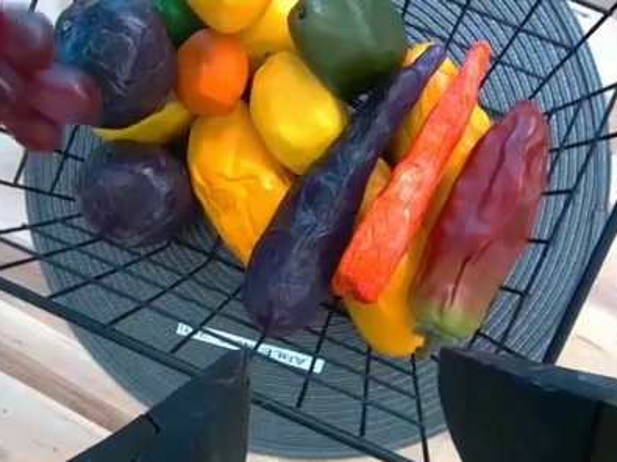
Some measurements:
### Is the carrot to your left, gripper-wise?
no

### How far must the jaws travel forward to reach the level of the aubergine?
The axial distance from the jaws to the aubergine is 14.2 cm.

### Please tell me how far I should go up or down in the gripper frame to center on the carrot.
For the arm to point straight at the carrot, its up/down shift in the gripper's own frame is 1.6 cm up.

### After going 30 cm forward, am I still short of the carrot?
no

